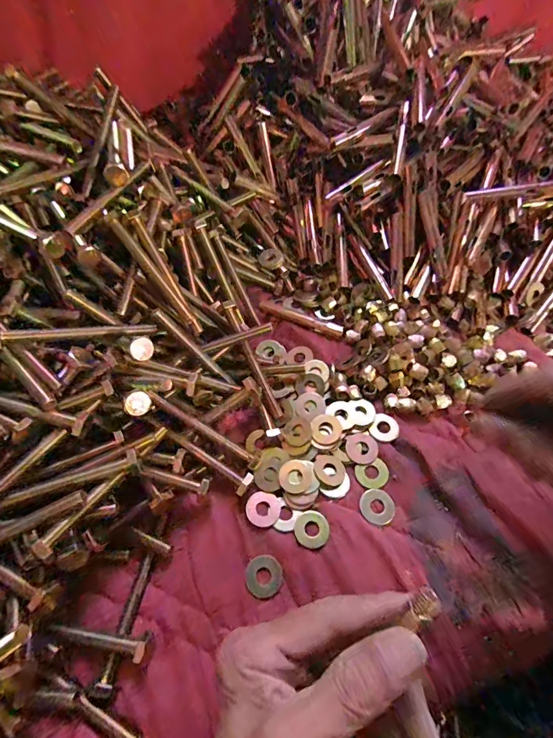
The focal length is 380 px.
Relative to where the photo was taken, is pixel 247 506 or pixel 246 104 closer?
pixel 247 506

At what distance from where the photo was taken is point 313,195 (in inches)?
15.67

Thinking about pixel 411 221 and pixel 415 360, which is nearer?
pixel 415 360

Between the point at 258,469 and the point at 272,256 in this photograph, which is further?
the point at 272,256

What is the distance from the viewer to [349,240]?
0.384m

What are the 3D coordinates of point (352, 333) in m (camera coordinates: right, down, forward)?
(0.070, -0.032, 0.351)

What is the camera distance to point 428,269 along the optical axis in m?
0.360

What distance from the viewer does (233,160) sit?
0.390 meters

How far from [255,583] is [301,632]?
0.272ft

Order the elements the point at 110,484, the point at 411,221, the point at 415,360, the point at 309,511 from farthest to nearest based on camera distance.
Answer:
the point at 411,221, the point at 415,360, the point at 309,511, the point at 110,484

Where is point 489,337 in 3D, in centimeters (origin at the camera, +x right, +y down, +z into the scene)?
(19.1, -2.8, 34.6)

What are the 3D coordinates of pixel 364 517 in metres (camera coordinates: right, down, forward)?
(0.063, 0.106, 0.275)

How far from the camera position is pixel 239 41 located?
15.58 inches

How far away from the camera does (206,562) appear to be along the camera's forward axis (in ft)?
0.856

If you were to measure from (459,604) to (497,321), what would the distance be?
239mm

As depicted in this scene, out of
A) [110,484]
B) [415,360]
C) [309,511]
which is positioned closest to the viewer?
[110,484]

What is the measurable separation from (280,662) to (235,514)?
0.362ft

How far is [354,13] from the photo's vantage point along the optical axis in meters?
0.362

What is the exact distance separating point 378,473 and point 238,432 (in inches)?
4.48

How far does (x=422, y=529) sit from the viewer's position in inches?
10.59

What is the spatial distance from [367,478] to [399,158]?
286 mm

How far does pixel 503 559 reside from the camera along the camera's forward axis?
25.7 centimetres

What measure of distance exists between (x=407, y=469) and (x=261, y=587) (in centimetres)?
13.4
